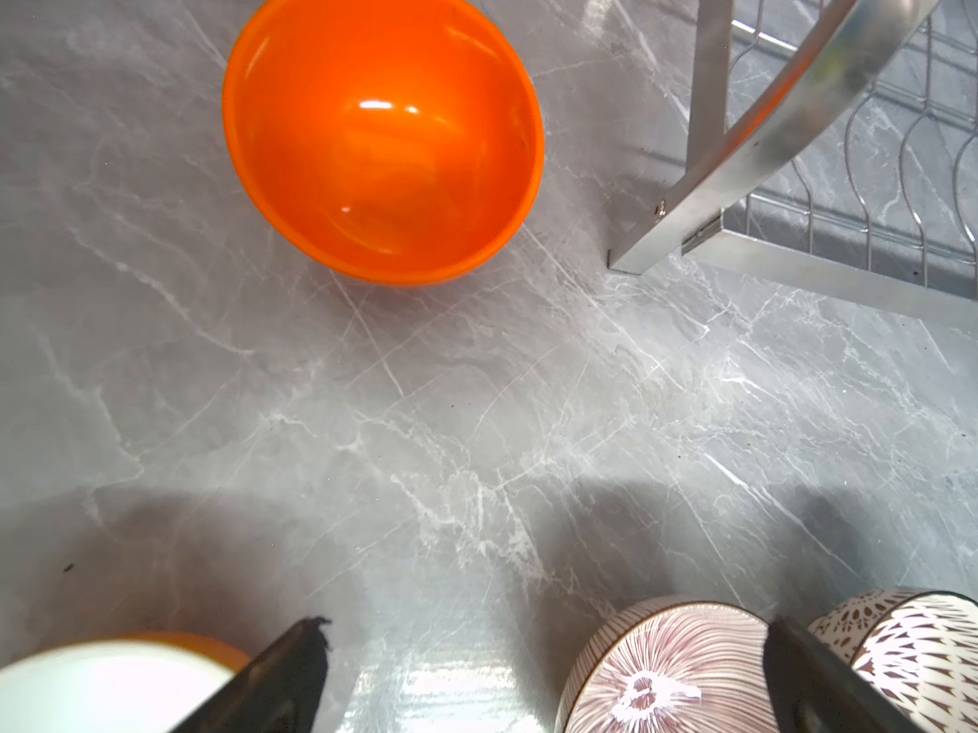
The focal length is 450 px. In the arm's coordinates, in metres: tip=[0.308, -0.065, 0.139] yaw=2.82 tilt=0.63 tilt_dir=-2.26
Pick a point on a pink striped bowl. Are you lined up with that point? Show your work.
Pink striped bowl: at (662, 693)
Spot straight below the gripper: (483, 530)
Offset right in the image ≈ 0.086 m
Offset up in the image ≈ -0.074 m
Image right, in the arm's axes = (cos(yaw), sin(yaw)) = (cos(2.82), sin(2.82)) = (-0.949, 0.316)
Image up, in the arm's axes = (-sin(yaw), cos(yaw)) = (-0.316, -0.949)
Move = offset right × image right + offset up × image up = 0.086 × (-0.949, 0.316) + (-0.074) × (-0.316, -0.949) = (-0.058, 0.097) m
Goal = tip + move = (0.308, -0.065) + (-0.058, 0.097) = (0.250, 0.032) m
Distance to move = √((-0.058)² + 0.097²) = 0.113 m
Lined up (within 0.02 m)? 0.113 ≥ 0.02, so no
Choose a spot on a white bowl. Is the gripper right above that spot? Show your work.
White bowl: at (62, 710)
Spot straight below the gripper: (483, 530)
Offset right in the image ≈ -0.143 m
Offset up in the image ≈ -0.043 m
Image right, in the arm's axes = (cos(yaw), sin(yaw)) = (cos(2.82), sin(2.82)) = (-0.949, 0.316)
Image up, in the arm's axes = (-sin(yaw), cos(yaw)) = (-0.316, -0.949)
Move = offset right × image right + offset up × image up = -0.143 × (-0.949, 0.316) + (-0.043) × (-0.316, -0.949) = (0.149, -0.004) m
Goal = tip + move = (0.308, -0.065) + (0.149, -0.004) = (0.457, -0.069) m
Distance to move = √(0.149² + (-0.004)²) = 0.149 m
Lined up (within 0.02 m)? 0.149 ≥ 0.02, so no
